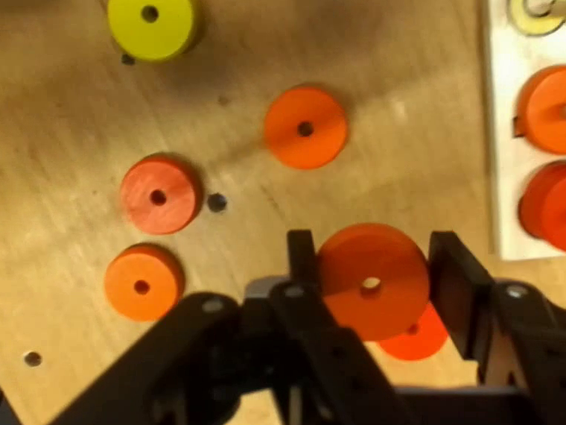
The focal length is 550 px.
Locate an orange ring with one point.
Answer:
(373, 273)

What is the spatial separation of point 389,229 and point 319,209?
9.2 centimetres

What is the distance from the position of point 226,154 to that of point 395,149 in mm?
79

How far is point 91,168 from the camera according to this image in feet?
0.859

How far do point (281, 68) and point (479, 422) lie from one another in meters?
0.188

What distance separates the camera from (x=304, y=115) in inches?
9.51

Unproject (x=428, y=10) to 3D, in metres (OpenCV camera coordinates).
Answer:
(0.064, -0.088, 0.237)

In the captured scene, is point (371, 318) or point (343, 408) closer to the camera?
point (343, 408)

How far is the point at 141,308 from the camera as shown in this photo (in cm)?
26.8

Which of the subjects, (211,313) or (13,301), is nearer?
(211,313)

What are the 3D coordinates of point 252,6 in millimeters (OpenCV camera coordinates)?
(-13, -92, 240)

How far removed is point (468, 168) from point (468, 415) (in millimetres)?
180

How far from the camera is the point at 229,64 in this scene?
0.247m

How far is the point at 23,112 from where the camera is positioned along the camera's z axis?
256 millimetres

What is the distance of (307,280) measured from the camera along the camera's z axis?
136 mm

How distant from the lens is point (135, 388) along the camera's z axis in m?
0.094

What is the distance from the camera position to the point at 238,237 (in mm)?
268

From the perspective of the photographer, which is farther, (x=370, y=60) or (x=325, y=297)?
(x=370, y=60)
